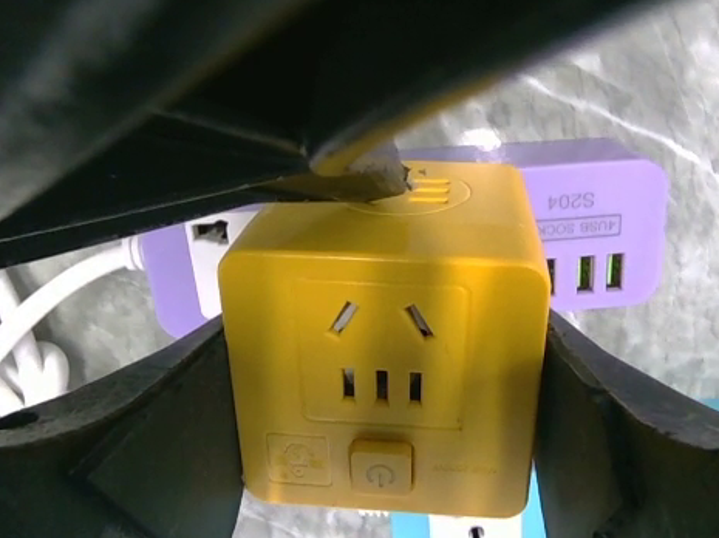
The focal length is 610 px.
[request] Estimate the distance that separates the purple power strip at pixel column 596, row 194 and the yellow cube adapter at pixel column 387, row 322. Report lengths in centimeters. Reply in plain English.
[reply] I'd say 9.9 cm.
[request] Is it the purple power strip at pixel column 596, row 194 or the yellow cube adapter that's farther from the camera? Reply in plain English.
[reply] That would be the purple power strip.
[request] How wide should I open the fingers to get around the yellow cube adapter (centimeters)? Reply in plain English.
[reply] About 5.6 cm across.
